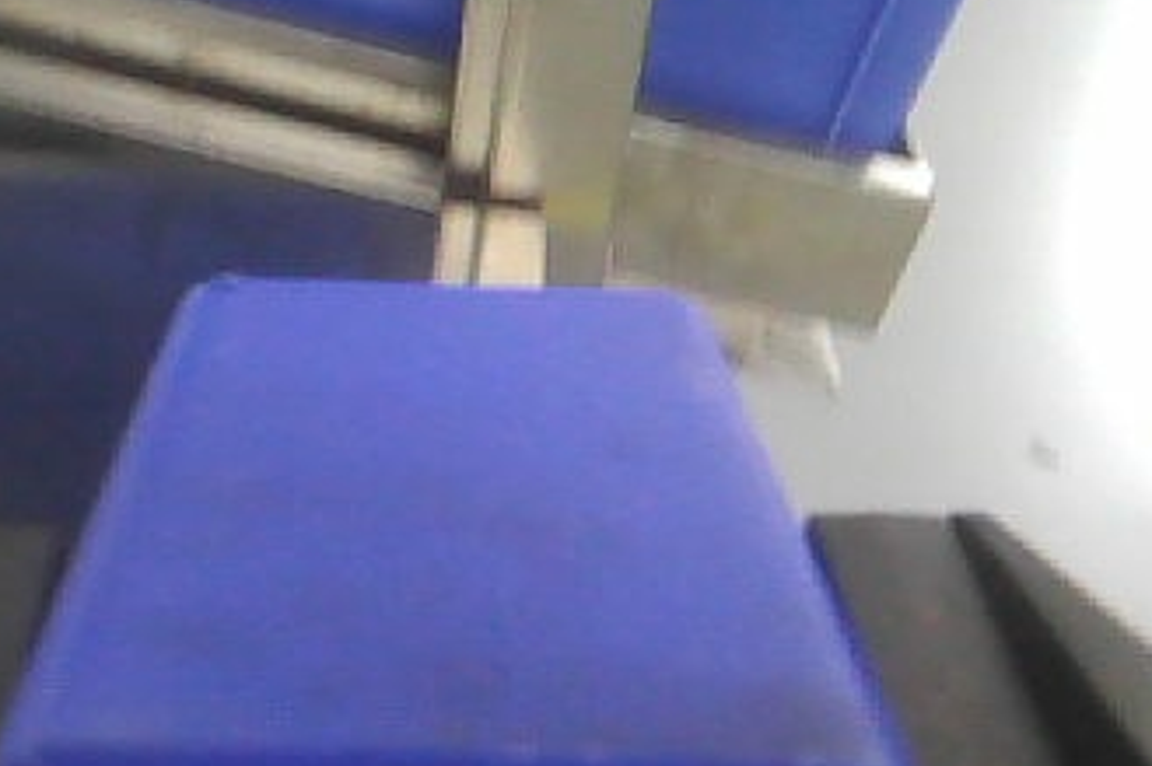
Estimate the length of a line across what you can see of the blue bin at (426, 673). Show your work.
Real size ≈ 3.9 cm
Edges: (29, 673), (863, 673)
Size in pixels = 863 - 29 = 834 px
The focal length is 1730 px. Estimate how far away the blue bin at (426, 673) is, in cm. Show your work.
Distance from the camera = focal length · real size / size in pixels = 1730 · 3.9 / 834 = 8.1 cm
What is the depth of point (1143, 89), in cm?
258.9
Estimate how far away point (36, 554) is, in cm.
10.2
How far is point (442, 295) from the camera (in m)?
0.128
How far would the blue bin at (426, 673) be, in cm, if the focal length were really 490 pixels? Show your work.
Distance from the camera = focal length · real size / size in pixels = 490 · 3.9 / 834 = 2.3 cm
